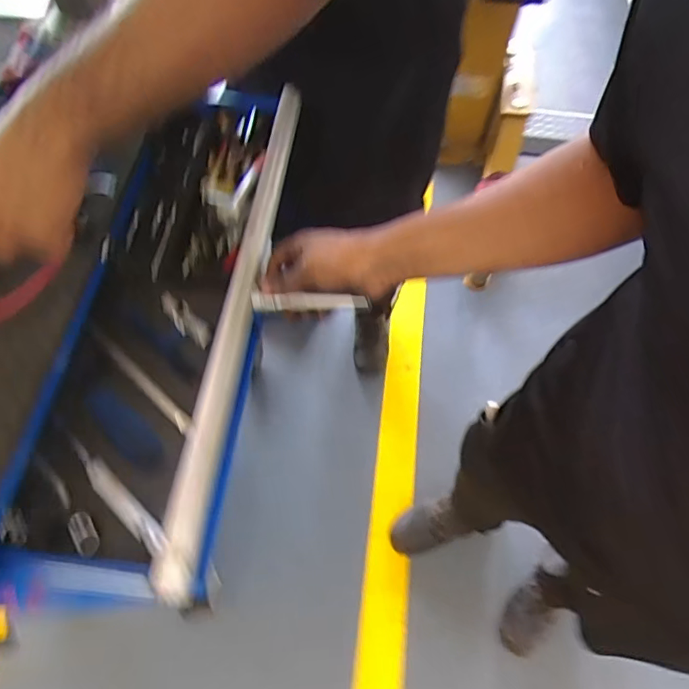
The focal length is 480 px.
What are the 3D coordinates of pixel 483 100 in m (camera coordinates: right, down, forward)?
(0.464, -0.813, 1.589)

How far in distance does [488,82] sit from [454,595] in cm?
150.4

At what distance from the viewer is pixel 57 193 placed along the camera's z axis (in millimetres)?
376

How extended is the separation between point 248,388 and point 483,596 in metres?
0.782

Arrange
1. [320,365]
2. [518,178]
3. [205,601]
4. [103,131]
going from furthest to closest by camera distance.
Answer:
[320,365], [205,601], [518,178], [103,131]

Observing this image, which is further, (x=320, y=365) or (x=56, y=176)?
(x=320, y=365)

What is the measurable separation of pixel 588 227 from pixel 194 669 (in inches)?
49.04

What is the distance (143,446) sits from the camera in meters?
0.462

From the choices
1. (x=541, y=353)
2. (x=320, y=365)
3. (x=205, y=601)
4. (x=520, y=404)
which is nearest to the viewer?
(x=520, y=404)

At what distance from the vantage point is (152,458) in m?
0.457

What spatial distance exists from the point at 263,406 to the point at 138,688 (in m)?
0.697

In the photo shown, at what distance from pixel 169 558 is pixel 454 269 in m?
0.353

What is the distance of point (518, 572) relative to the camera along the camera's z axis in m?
1.147

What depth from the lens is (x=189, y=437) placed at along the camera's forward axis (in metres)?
0.463

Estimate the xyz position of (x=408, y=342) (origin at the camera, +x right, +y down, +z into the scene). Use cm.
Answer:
(19.0, -0.7, 142.9)

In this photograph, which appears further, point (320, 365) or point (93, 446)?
point (320, 365)

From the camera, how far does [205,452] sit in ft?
1.452

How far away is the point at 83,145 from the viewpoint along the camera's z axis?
0.355m

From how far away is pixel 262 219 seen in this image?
0.590 metres

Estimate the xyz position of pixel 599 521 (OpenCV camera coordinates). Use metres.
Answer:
(0.216, 0.150, 0.404)

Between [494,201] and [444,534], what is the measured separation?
3.210 ft

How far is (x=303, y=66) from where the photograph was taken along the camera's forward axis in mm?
530

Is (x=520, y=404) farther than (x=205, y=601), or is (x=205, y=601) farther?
(x=205, y=601)
